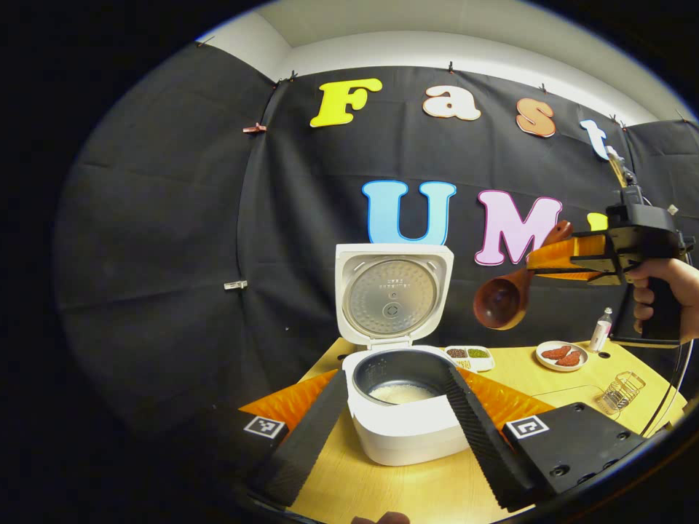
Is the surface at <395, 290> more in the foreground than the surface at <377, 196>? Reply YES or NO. YES
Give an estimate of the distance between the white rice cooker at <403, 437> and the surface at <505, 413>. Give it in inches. 7.9 inches
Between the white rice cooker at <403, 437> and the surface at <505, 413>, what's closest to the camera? the surface at <505, 413>
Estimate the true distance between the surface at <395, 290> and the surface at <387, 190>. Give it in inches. 19.1 inches
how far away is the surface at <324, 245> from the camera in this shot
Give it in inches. 34.3 inches
